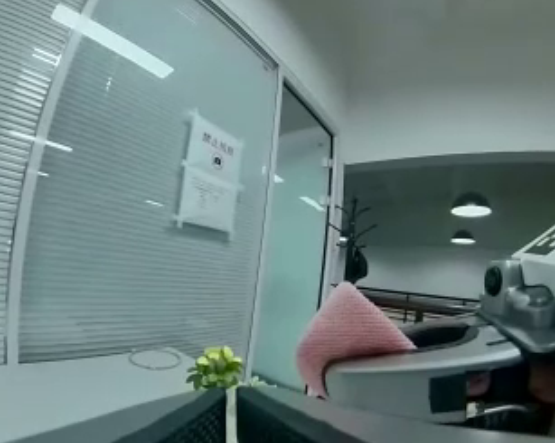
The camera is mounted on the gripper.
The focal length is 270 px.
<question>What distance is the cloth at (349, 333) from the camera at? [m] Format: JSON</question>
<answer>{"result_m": 0.144}</answer>
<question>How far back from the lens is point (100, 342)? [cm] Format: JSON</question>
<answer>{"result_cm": 69.0}</answer>
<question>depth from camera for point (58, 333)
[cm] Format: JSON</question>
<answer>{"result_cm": 58.2}</answer>
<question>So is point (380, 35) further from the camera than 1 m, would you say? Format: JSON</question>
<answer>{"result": true}</answer>
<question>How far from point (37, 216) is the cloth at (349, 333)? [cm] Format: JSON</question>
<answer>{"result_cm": 79.8}</answer>
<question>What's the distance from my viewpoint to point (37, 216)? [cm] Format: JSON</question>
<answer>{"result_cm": 55.9}</answer>
